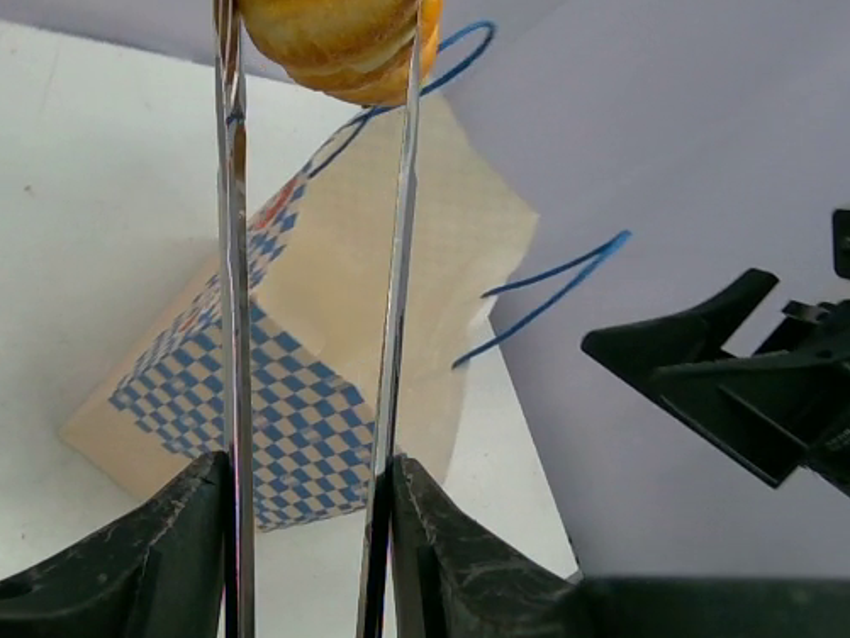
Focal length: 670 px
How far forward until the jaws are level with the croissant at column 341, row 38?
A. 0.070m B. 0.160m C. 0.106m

C

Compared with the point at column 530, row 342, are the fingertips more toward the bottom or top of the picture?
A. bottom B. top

A

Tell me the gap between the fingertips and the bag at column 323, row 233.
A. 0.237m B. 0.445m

A

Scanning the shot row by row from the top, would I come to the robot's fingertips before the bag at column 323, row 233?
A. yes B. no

B

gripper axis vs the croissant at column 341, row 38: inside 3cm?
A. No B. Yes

A

